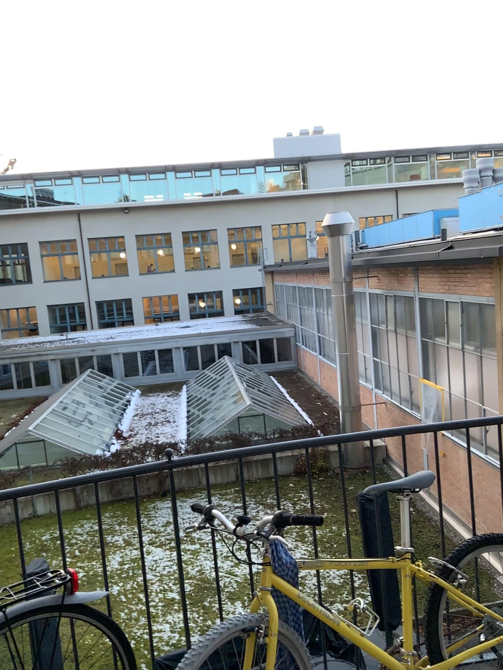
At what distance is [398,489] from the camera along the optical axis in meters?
2.02

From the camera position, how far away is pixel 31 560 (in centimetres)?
187

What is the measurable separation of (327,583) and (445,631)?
428 mm

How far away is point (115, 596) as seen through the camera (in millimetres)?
1921

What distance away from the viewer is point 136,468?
1.91m

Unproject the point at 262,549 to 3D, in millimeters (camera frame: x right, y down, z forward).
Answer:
(38, 728, 1830)

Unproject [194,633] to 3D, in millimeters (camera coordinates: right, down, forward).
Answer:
(-194, 1053, 1923)

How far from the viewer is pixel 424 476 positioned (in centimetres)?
206

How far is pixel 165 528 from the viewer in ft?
6.44

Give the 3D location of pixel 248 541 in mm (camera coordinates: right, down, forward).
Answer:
(-5, 704, 1836)

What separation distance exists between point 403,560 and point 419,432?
18.4 inches

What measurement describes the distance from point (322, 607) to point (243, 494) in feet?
1.59

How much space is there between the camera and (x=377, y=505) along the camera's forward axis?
2.01 m

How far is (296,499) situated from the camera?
7.41ft

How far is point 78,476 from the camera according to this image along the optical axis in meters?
1.87
